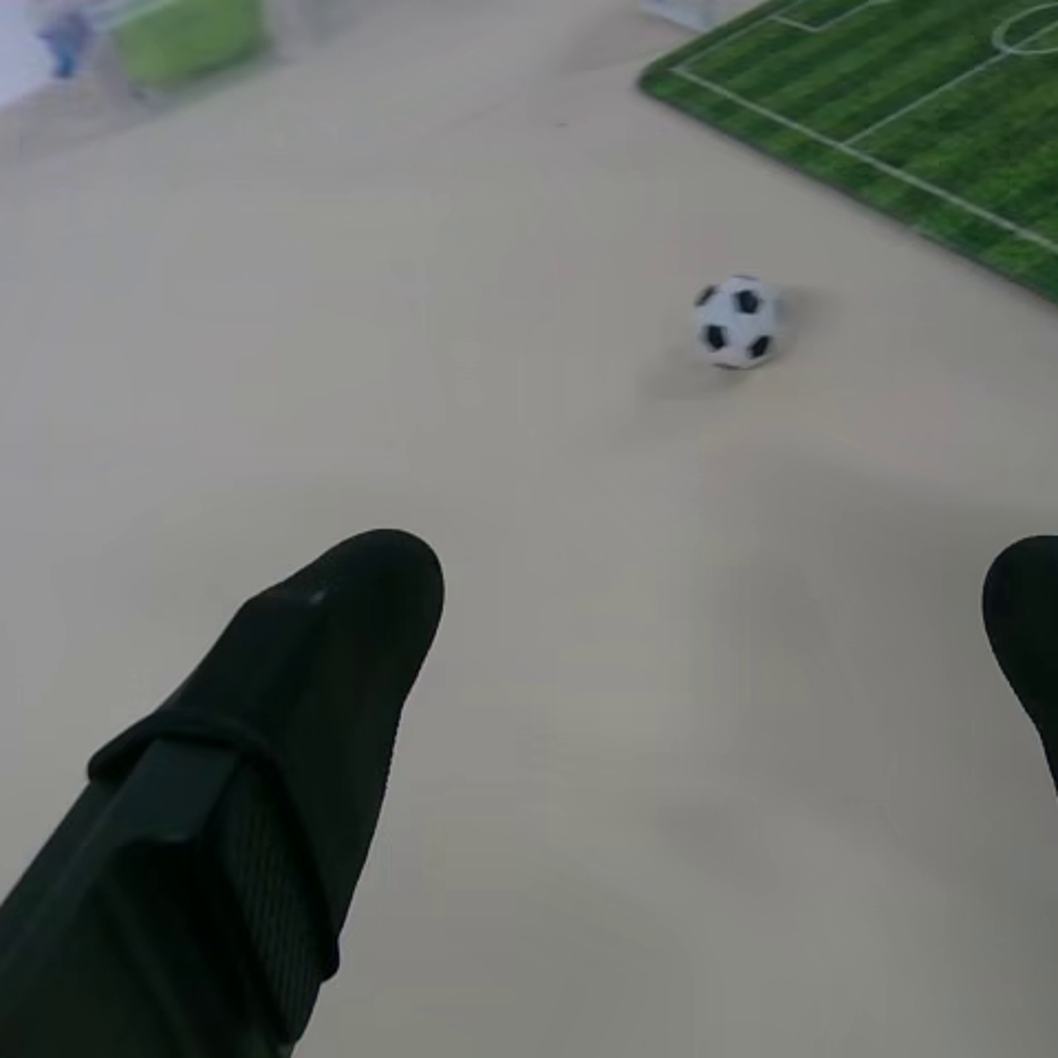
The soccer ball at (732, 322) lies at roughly 22.3 centimeters from the camera.
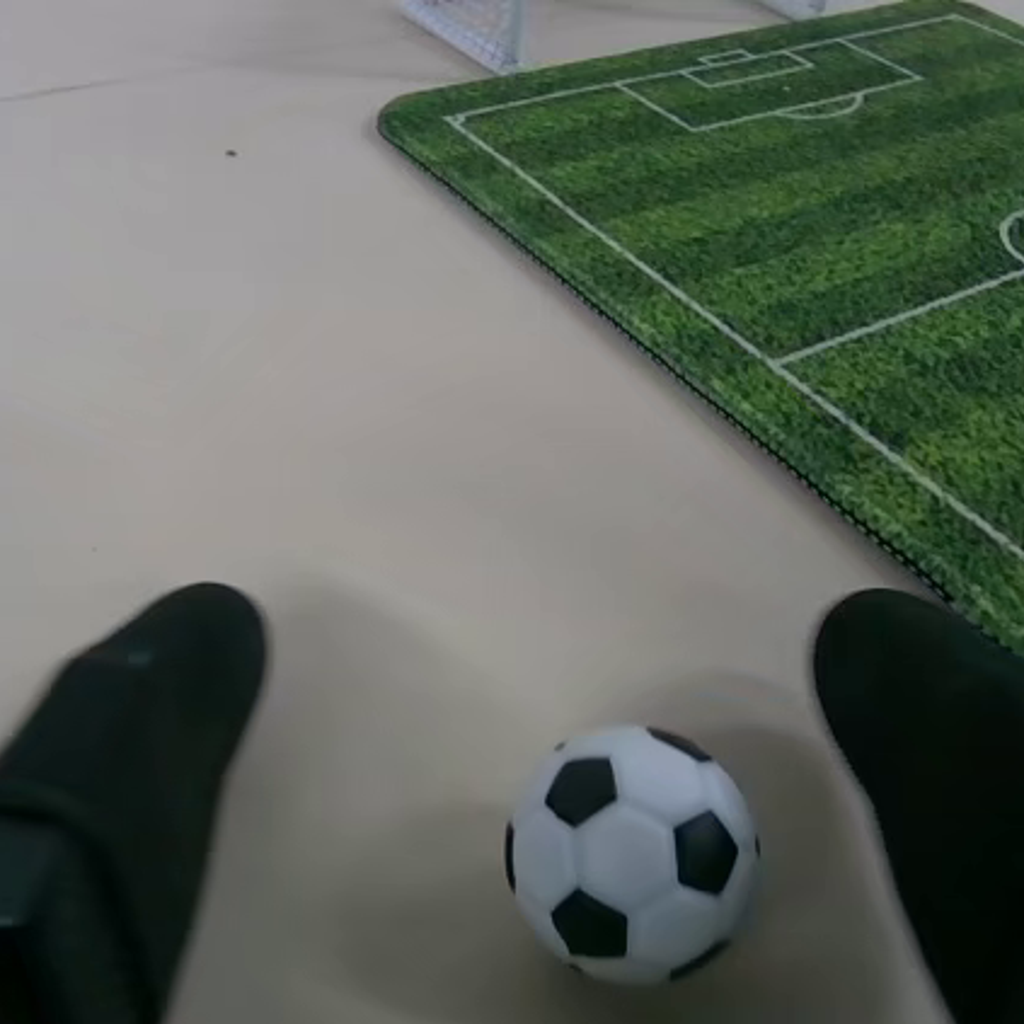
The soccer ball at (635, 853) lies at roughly 8.0 centimeters from the camera.
